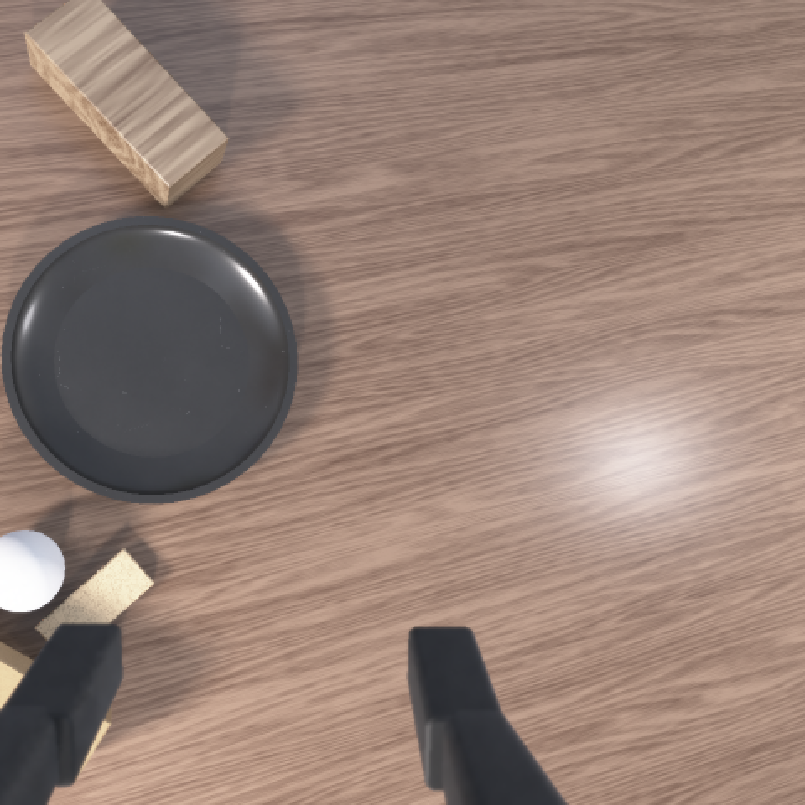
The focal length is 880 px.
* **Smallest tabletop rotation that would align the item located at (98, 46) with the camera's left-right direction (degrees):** 45
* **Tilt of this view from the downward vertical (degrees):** 20
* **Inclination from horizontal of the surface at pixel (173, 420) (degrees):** 0
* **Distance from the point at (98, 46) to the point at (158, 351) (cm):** 16.2
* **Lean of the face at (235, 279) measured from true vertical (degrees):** 61
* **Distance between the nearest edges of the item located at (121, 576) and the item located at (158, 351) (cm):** 2.5
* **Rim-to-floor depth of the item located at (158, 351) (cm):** 1.2
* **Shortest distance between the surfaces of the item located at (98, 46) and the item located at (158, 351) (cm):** 1.0
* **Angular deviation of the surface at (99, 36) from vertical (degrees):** 90
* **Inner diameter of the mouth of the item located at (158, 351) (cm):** 14.5
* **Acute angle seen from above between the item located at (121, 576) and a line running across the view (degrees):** 43
